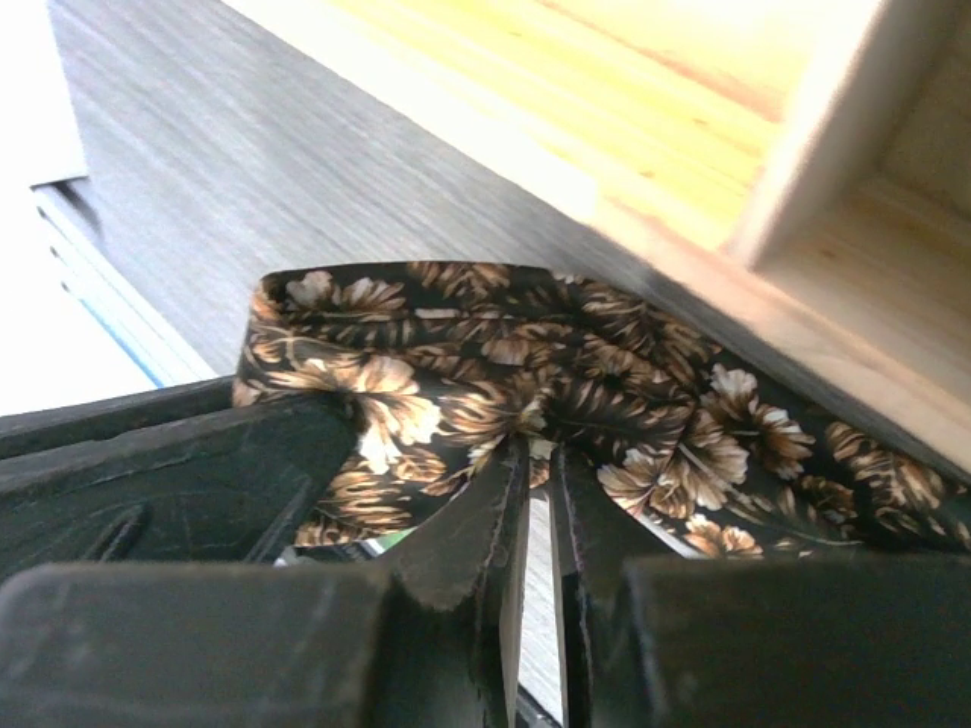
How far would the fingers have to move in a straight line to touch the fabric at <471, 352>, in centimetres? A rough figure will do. 3 centimetres
